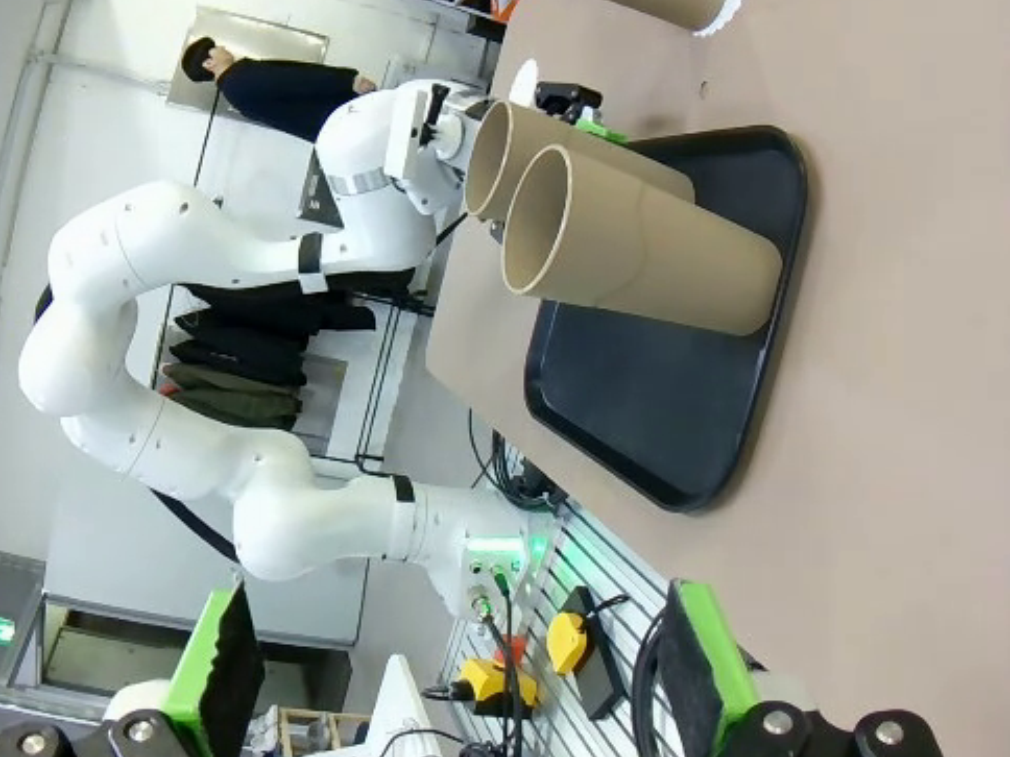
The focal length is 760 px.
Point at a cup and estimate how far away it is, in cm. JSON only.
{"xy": [595, 236], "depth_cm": 38.1}
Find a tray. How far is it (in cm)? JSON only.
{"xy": [652, 397], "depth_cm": 55.3}
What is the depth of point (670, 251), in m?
0.400
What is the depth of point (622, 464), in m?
0.564
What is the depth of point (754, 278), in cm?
42.4
